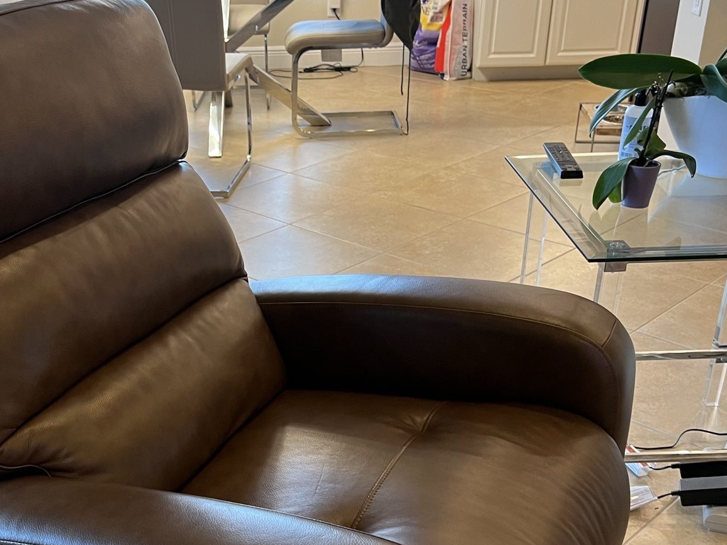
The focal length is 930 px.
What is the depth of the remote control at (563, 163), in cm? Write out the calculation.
Edge pixels: (549, 142), (574, 179)
True size parallel to the image plane ≈ 10.3 cm
Apparent size = √((574 − 549)² + (179 − 142)²) = 45 px
Distance from the camera = focal length × true size / apparent size = 930 × 10.3 / 45 = 212.9 cm
